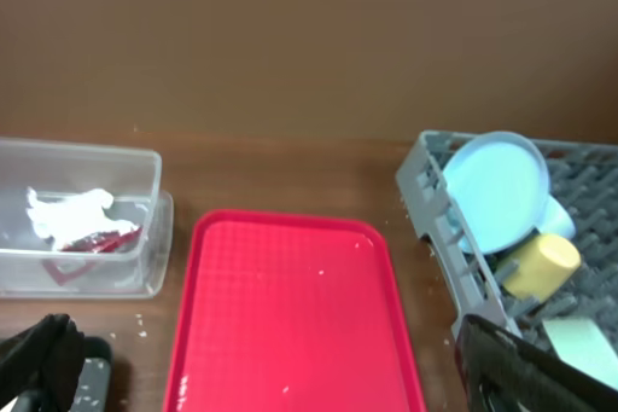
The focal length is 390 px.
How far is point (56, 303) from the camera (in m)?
0.502
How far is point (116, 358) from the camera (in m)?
0.466
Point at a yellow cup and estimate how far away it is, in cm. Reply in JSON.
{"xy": [547, 256], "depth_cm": 50.4}
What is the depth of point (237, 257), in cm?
57.9
